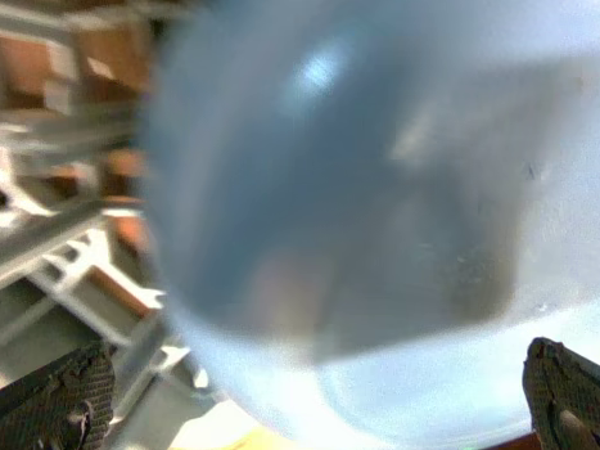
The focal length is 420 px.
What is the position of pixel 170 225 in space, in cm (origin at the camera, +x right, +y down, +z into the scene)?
(-3.0, 0.0, 9.9)

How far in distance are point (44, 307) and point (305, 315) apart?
15.0cm

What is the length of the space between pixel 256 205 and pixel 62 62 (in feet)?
0.43

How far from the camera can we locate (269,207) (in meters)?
0.09

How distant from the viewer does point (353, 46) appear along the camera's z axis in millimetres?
75

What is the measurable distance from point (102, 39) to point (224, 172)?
0.12m

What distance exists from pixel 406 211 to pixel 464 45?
32 millimetres

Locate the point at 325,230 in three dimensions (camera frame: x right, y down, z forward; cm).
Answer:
(0.5, 0.1, 8.5)

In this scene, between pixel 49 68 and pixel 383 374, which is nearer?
pixel 383 374

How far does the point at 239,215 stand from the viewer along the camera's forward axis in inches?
3.46

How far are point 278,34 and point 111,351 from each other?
0.570 ft

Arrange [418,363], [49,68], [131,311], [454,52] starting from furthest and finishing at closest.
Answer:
[131,311] → [49,68] → [418,363] → [454,52]

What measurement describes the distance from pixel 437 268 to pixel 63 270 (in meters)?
0.17

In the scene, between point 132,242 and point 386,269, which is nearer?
point 386,269

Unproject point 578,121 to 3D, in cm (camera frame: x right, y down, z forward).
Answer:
(5.4, -2.0, 7.8)

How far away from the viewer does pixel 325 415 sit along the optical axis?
11.2cm

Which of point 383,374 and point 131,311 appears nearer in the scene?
point 383,374

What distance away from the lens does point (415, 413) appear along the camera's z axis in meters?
0.12

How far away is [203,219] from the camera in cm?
9.2

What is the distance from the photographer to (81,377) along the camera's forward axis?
0.278 ft

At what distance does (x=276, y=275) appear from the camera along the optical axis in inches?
3.56

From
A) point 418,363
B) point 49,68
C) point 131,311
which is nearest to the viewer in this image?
point 418,363

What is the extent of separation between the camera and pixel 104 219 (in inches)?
7.19
